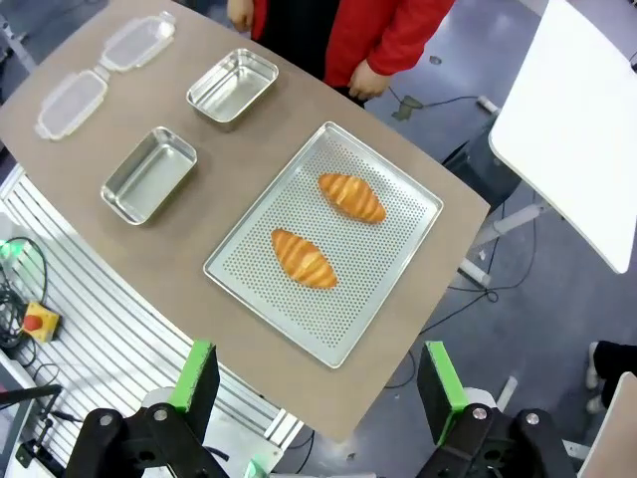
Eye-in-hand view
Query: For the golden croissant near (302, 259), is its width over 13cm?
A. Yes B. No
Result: B. No
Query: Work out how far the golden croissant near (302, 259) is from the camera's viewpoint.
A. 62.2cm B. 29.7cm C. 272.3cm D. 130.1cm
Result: A. 62.2cm
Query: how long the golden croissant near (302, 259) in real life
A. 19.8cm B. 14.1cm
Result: B. 14.1cm
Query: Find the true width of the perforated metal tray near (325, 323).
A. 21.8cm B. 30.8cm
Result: B. 30.8cm
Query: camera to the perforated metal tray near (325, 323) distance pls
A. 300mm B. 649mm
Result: B. 649mm
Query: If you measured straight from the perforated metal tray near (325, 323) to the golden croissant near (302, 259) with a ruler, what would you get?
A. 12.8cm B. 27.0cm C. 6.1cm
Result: A. 12.8cm
